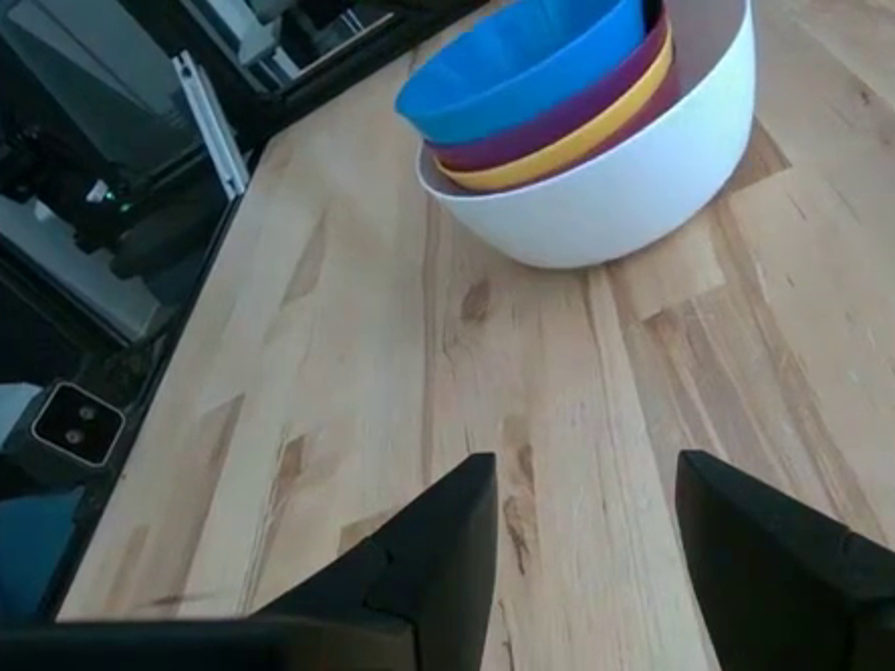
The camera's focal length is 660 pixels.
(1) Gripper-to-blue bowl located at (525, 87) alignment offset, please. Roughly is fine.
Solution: left 1 cm, up 7 cm
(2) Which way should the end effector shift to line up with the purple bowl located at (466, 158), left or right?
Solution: left
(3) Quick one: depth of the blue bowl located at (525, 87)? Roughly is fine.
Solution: 23 cm
